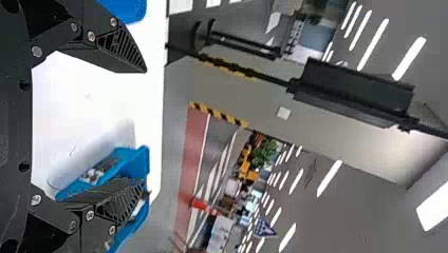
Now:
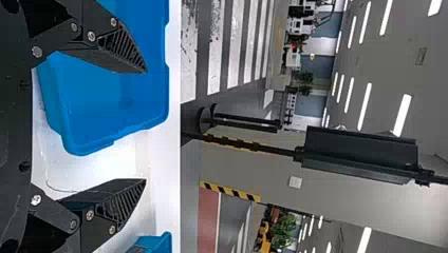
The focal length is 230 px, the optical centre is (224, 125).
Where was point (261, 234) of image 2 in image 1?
[243, 155]
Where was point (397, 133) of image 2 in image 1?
[398, 77]
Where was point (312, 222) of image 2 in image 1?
[291, 151]
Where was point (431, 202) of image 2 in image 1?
[403, 147]
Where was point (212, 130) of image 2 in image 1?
[208, 48]
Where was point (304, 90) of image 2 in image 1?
[314, 18]
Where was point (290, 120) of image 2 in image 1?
[291, 50]
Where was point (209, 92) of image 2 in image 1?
[209, 4]
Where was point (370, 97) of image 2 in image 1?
[382, 36]
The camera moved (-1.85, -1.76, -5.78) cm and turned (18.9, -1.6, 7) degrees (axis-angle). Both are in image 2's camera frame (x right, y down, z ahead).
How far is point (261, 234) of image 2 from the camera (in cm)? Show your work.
In image 1: (243, 155)
Lens distortion: small
Without the rotation = (243, 155) rotated by (-18.9, 1.6, -7) degrees = (261, 235)
Shift in y = 235 - 234 = 1 px, too small to triangulate
Depth ≈ 913.8 cm
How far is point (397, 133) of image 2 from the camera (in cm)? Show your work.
In image 1: (398, 77)
Lens distortion: small
Without the rotation = (398, 77) rotated by (-18.9, 1.6, -7) degrees = (401, 132)
Shift in x = 401 - 397 = 4 px, too small to triangulate
Depth ≈ 370.7 cm
